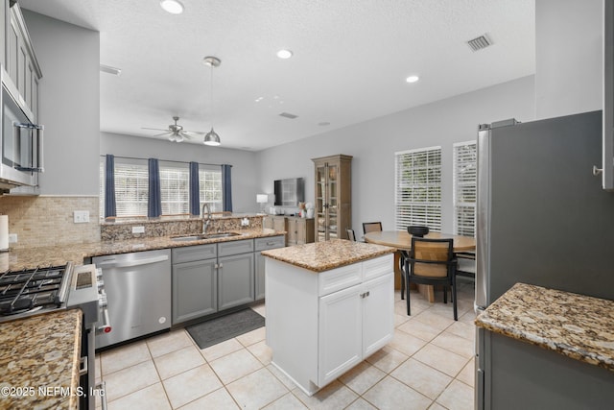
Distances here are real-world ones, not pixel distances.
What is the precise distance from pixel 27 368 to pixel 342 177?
5205mm

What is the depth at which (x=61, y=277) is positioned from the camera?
1401mm

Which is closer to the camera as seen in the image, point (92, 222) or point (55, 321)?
point (55, 321)

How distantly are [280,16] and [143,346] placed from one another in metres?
3.20

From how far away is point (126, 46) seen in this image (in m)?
2.78

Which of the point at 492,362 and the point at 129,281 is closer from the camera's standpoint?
the point at 492,362

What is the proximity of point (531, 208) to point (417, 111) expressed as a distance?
389 centimetres

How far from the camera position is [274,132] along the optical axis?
21.2 feet

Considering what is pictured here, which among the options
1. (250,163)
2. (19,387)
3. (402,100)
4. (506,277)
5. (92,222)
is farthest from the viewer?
(250,163)

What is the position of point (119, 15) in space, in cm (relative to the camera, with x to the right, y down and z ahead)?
(-163, -164, 230)

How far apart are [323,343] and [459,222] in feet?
11.1

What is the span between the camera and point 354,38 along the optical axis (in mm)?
2662

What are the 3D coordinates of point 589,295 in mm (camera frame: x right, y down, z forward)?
(1163, 371, 1093)

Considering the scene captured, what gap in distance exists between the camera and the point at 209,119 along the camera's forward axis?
5352 millimetres

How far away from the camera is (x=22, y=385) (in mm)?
618

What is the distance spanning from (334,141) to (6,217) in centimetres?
537

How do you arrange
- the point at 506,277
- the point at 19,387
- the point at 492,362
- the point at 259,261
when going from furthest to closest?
1. the point at 259,261
2. the point at 506,277
3. the point at 492,362
4. the point at 19,387

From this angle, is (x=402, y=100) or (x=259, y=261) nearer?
(x=259, y=261)

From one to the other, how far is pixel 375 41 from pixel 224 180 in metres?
6.34

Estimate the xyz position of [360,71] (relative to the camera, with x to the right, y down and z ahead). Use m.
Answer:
(0.67, -1.69, 3.36)

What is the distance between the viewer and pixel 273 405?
5.62ft

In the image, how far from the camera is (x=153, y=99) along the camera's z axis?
424 cm

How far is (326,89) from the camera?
3932 mm
